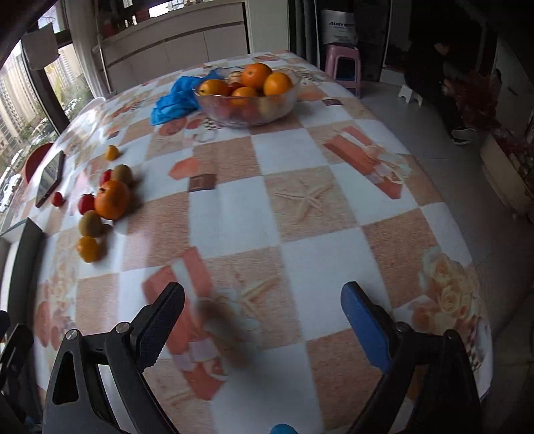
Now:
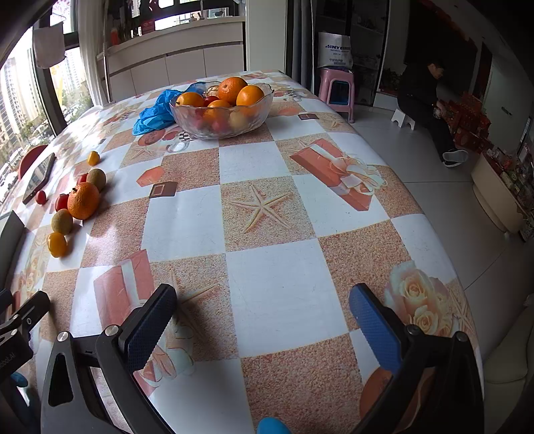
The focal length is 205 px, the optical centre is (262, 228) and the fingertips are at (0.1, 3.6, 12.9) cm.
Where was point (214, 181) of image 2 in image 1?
[255, 172]
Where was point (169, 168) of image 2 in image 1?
[203, 159]
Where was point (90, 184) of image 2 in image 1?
[118, 181]
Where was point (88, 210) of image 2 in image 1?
[120, 209]
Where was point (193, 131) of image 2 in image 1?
[222, 119]
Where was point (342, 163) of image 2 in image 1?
[373, 152]
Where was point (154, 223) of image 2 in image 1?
[200, 218]
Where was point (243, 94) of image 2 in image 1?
[272, 82]
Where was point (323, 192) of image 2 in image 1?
[360, 181]
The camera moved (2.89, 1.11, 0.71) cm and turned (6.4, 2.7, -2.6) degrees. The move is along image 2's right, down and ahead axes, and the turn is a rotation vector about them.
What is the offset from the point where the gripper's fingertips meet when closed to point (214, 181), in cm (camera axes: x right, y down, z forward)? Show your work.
Same point in image 1: (255, 172)
Lens distortion: small
With the camera's turn undone = (255, 172) rotated by (-6.4, -2.7, 2.6) degrees = (248, 195)
Parallax in x = 248 - 214 = 34 px
Pixels from centre = 248 - 262 = -14 px
Depth = (focal length · move right - pixels from centre · move ahead) / parallax = (205 · 2.89 - (-14) · 0.71) / 34 = (592.45 - (-9.94)) / 34 = 602.39 / 34 = 17.7 cm
Right of the camera ≈ -4.2 cm
Down from the camera ≈ -4.2 cm
Offset = (right, down, depth) - fingertips = (-4.2, -4.2, 17.7) - (0.1, 3.6, 12.9) = (-4.3, -7.8, 4.8) cm
Between the fingers? no
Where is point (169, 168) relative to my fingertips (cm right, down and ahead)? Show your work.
Same point in image 1: (203, 159)
Lens distortion: too large to triangulate
Estimated depth ≈ 18.8 cm
Right of the camera ≈ -9.5 cm
Down from the camera ≈ -6.1 cm
Offset = (right, down, depth) - fingertips = (-9.5, -6.1, 18.8) - (0.1, 3.6, 12.9) = (-9.6, -9.7, 5.9) cm
Between the fingers? no
